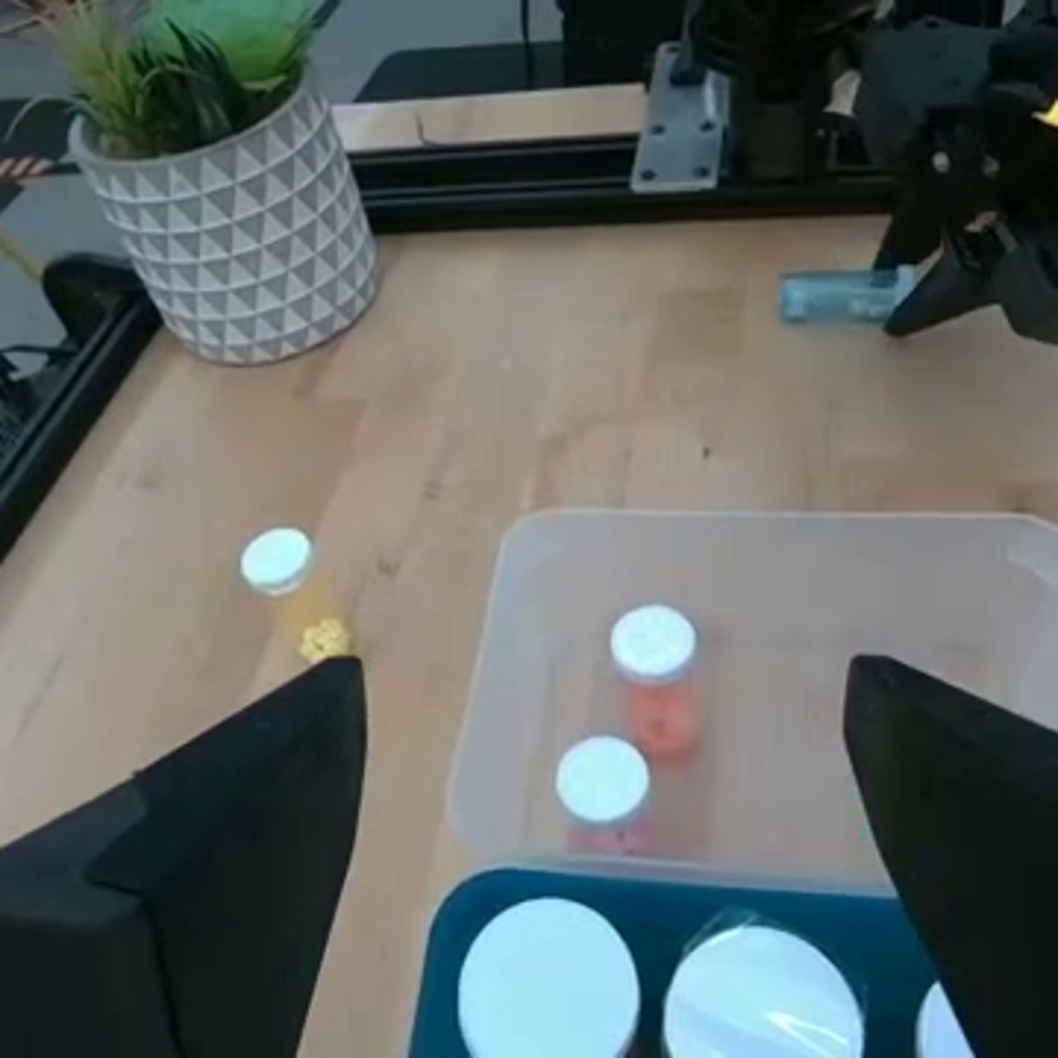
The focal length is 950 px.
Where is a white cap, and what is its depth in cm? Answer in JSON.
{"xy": [548, 980], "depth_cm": 23.3}
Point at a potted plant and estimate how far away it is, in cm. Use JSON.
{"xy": [207, 142], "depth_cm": 44.9}
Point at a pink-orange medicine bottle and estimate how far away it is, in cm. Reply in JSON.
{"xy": [650, 636], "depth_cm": 29.8}
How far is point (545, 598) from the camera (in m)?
0.35
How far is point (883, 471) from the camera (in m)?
0.41
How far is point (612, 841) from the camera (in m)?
0.27
